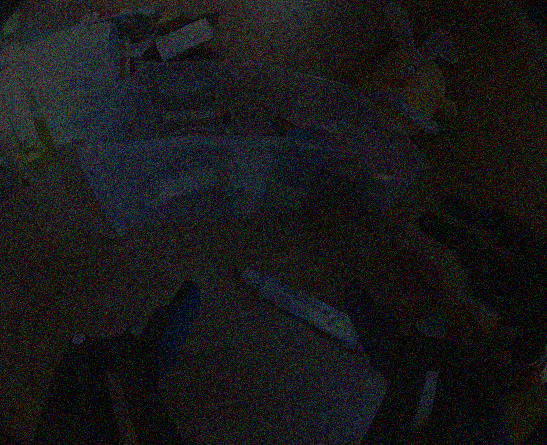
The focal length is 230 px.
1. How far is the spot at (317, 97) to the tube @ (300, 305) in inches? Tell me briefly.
Estimated: 10 inches.
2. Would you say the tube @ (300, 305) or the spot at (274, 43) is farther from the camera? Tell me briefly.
Looks like the spot at (274, 43).
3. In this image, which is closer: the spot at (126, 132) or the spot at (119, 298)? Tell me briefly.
I'd say the spot at (119, 298).
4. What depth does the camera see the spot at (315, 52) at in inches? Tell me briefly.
12 inches or so.
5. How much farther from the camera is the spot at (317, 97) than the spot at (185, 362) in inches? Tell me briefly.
My estimate is 6 inches.
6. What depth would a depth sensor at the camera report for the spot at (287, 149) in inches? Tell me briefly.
The camera is 5 inches from the spot at (287, 149).
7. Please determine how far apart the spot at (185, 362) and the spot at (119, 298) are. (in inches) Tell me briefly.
That's roughly 2 inches.
